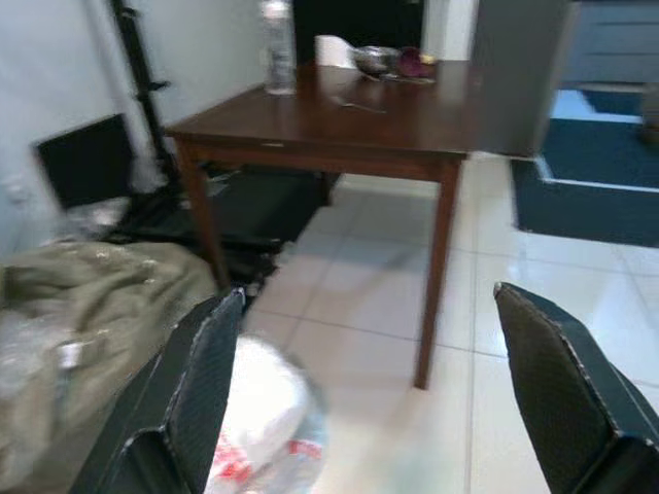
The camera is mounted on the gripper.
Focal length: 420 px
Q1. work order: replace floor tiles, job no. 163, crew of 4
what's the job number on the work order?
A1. job no. 163

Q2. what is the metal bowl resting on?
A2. the metal bowl is on the wooden table.

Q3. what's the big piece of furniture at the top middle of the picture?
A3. a dark brown wooden table

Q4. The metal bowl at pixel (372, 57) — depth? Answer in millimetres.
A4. 1326 mm.

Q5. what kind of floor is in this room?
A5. shiny white tiles

